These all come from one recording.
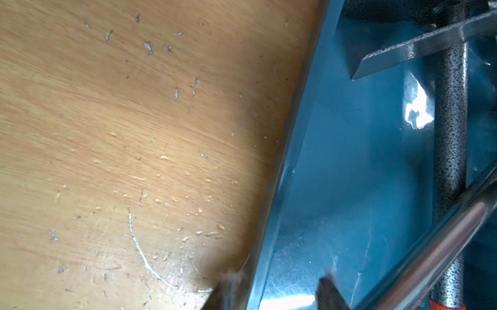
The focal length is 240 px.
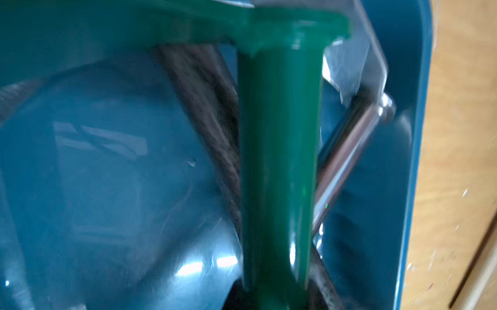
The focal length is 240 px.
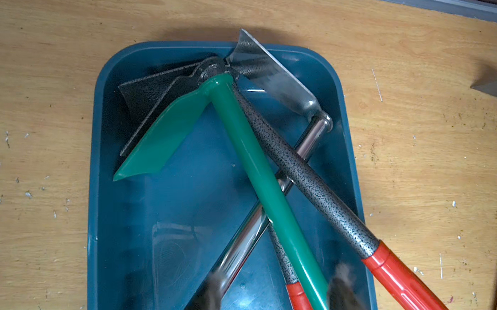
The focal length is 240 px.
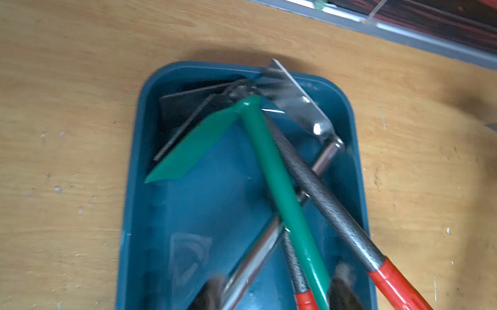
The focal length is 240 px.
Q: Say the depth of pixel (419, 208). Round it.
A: 14 in
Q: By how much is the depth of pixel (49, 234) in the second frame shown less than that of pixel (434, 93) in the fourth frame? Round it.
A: 11 in
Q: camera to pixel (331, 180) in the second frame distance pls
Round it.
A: 5 in
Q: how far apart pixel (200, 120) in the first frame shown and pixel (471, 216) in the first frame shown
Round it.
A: 8 in
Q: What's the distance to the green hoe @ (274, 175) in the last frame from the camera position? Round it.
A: 9 in
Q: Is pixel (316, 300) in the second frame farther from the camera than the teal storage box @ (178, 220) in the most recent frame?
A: no
